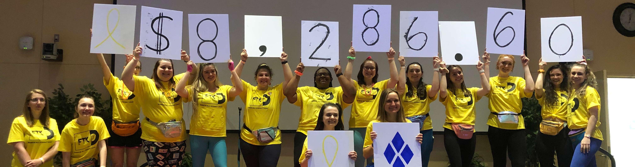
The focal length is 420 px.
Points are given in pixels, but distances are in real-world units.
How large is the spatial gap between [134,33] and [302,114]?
1.95 m

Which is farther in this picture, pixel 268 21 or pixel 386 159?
pixel 268 21

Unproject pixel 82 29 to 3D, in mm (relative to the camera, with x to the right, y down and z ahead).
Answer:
(-2903, -664, 5219)

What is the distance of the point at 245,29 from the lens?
12.0 ft

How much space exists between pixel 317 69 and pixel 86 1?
9.85ft

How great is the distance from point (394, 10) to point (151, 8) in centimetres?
285

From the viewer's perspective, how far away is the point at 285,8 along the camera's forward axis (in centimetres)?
511

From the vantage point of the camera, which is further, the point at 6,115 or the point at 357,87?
the point at 6,115

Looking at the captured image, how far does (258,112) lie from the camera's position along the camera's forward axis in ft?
11.5

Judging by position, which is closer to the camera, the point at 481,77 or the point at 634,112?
the point at 481,77

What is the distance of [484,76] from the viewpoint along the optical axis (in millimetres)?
3789

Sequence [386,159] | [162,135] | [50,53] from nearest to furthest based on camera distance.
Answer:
[386,159] < [162,135] < [50,53]

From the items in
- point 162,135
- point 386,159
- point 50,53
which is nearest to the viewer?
point 386,159

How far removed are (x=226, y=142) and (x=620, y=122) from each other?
5.15 metres

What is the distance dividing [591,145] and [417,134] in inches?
61.8

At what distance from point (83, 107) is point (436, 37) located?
9.83 ft

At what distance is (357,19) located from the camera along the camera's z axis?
378cm

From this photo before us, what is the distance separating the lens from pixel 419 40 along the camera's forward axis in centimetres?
380

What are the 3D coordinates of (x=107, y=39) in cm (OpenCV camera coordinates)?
(-172, -36, 347)

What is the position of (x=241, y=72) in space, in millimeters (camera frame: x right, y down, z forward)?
(-666, -98, 3686)

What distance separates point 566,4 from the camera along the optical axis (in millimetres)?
5598

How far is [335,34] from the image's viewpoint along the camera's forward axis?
3.75 m

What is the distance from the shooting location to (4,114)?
16.8 feet
